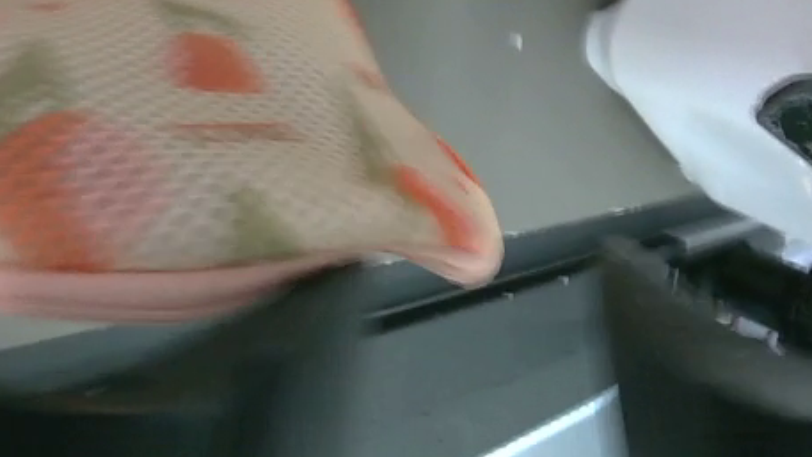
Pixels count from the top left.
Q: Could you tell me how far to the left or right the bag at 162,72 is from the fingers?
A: left: 2.3 inches
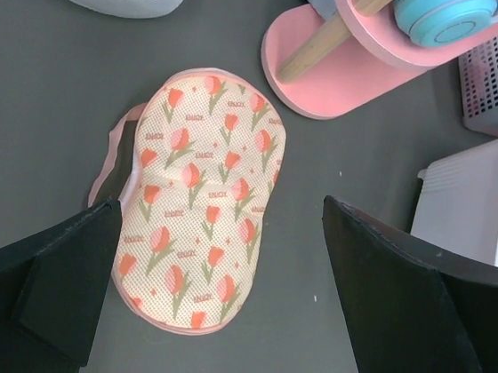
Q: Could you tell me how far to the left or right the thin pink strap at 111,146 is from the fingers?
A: left: 5.2 inches
